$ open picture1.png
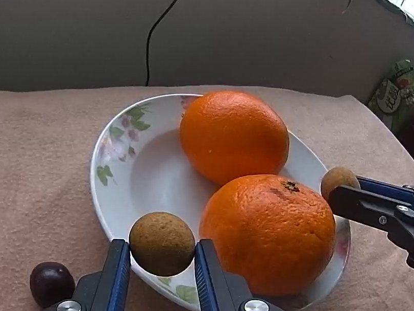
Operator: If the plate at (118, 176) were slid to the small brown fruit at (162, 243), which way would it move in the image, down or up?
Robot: Down
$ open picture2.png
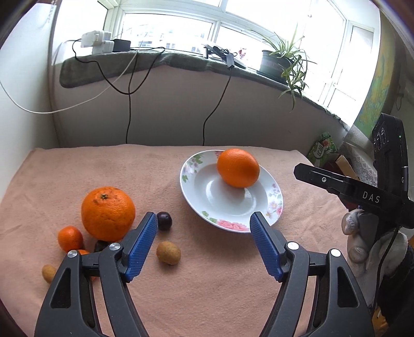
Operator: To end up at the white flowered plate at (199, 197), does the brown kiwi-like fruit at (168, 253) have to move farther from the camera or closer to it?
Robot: Farther
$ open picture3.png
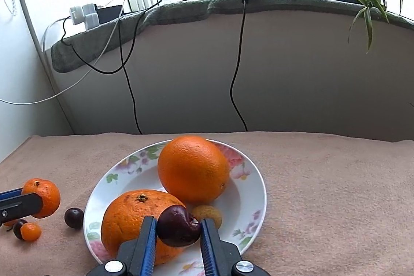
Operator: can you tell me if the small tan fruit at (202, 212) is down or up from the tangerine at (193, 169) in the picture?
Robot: Down
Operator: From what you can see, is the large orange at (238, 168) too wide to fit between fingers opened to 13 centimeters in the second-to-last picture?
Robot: No
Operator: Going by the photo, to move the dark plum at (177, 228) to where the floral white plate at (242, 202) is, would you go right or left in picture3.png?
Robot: Right
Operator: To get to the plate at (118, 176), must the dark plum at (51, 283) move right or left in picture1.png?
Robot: Right
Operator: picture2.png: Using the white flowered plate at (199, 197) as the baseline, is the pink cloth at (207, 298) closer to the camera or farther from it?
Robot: Closer
